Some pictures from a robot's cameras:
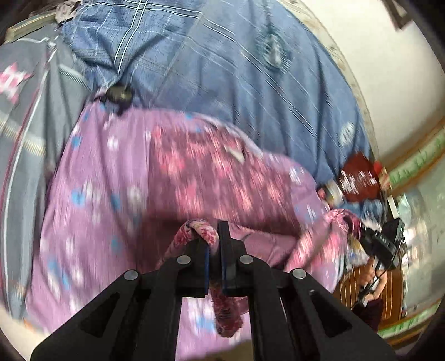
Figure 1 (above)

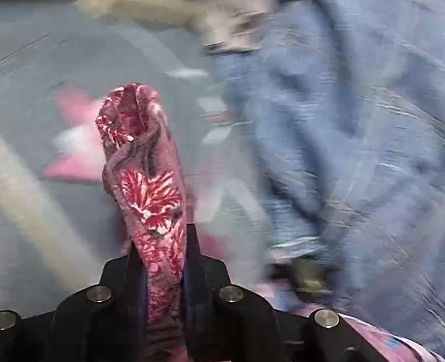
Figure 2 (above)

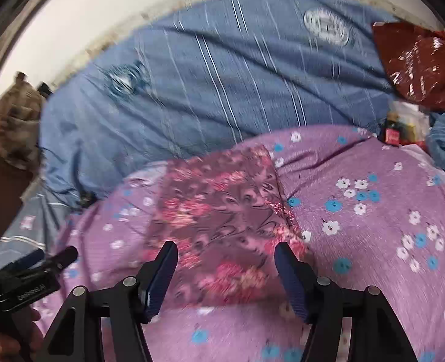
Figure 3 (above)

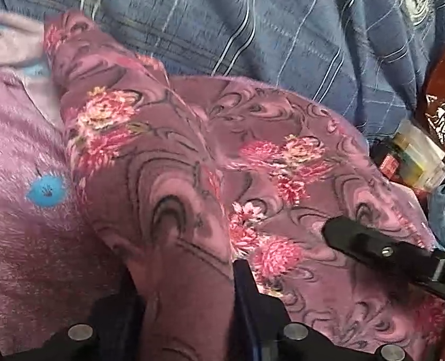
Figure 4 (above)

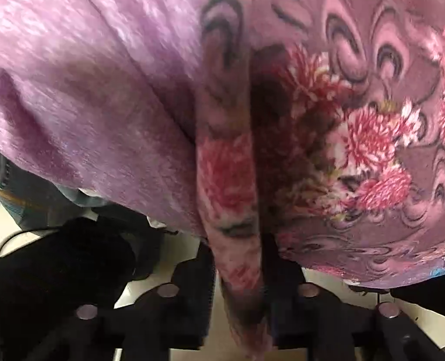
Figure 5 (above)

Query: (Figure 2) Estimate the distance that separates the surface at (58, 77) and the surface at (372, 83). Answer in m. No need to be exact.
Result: about 0.32 metres
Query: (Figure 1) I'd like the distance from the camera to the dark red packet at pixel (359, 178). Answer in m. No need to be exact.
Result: about 0.65 metres
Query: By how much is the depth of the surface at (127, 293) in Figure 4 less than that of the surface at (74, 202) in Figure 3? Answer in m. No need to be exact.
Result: 0.40 metres
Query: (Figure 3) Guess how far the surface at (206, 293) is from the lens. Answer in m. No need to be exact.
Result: about 0.17 metres
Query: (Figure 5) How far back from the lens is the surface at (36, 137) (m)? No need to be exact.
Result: about 0.08 metres
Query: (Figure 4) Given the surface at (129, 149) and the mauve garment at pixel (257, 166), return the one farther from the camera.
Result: the mauve garment at pixel (257, 166)
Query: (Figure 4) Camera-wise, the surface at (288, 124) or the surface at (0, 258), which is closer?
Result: the surface at (0, 258)
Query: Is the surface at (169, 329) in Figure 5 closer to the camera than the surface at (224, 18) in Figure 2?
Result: yep
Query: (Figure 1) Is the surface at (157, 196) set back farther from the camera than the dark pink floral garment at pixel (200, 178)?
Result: nope
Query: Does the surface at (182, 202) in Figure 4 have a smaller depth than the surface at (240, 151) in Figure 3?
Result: yep
